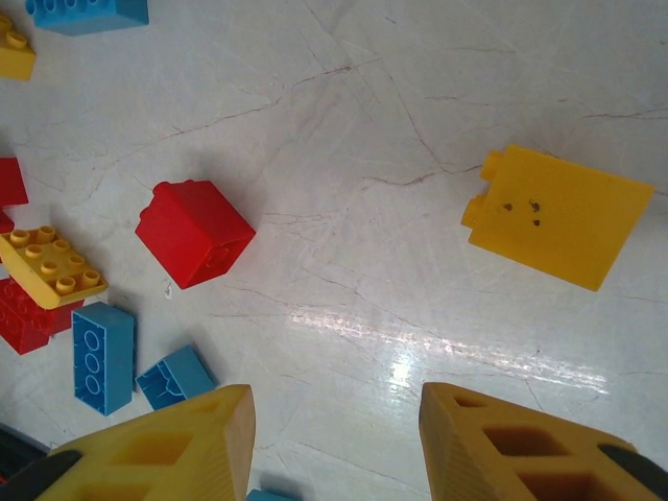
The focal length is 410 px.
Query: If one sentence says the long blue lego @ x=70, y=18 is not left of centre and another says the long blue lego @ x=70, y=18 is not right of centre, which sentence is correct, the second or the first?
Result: the second
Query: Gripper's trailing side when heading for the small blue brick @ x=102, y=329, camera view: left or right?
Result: right
